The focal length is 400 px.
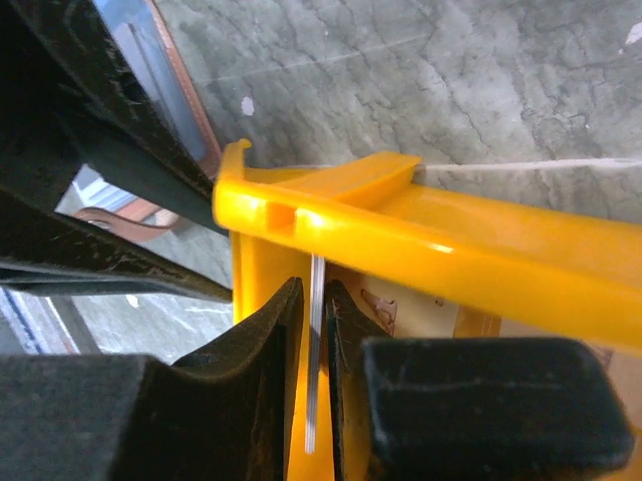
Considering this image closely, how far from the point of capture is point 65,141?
13.8 cm

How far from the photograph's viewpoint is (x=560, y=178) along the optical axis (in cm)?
12.0

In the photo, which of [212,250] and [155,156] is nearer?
[155,156]

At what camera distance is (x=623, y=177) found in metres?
0.11

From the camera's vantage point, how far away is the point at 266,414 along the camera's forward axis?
0.07 m

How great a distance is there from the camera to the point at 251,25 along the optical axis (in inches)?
6.02

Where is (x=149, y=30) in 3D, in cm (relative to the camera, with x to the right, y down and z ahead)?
(-7.7, -8.9, 16.8)

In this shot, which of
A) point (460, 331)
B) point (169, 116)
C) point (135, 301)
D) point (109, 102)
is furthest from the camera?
point (135, 301)

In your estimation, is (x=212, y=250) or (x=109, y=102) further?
(x=212, y=250)

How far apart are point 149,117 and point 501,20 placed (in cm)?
11.1

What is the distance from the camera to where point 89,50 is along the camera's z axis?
10.5 centimetres

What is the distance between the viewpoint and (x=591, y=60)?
108 mm

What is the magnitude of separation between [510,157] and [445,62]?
3.7cm

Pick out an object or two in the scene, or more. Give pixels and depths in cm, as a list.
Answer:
- yellow bin [401,242]: 6.7 cm

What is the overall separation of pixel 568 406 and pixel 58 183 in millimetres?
165

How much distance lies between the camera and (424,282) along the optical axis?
6.6 centimetres

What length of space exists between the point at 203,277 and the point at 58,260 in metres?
0.05

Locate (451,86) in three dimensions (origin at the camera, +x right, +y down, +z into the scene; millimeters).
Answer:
(40, -49, 127)
